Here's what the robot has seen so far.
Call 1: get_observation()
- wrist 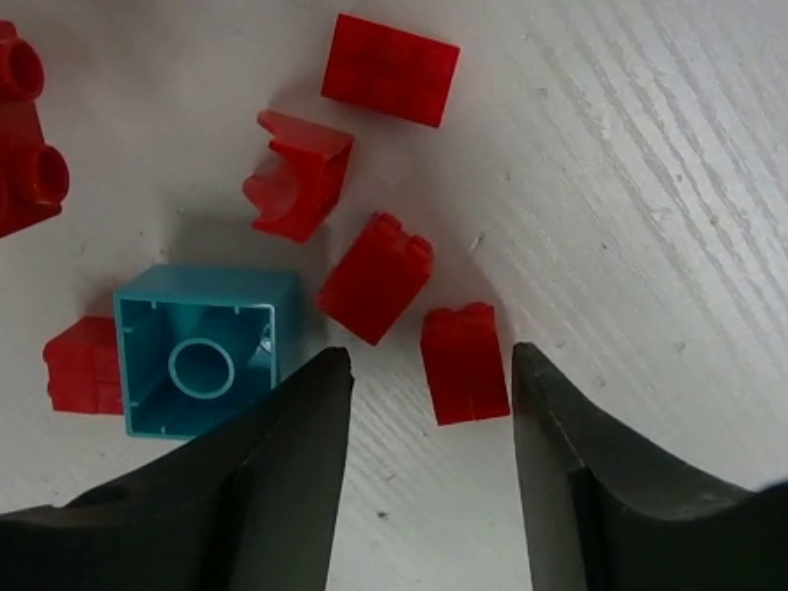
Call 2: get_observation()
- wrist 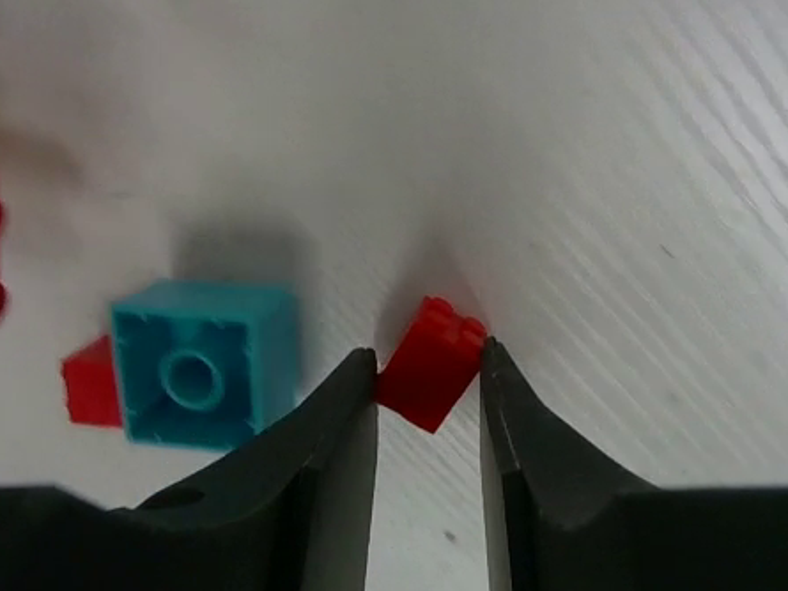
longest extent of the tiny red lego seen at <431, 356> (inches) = 1
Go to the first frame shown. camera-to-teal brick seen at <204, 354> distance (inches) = 6
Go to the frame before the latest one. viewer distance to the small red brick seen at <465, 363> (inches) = 6
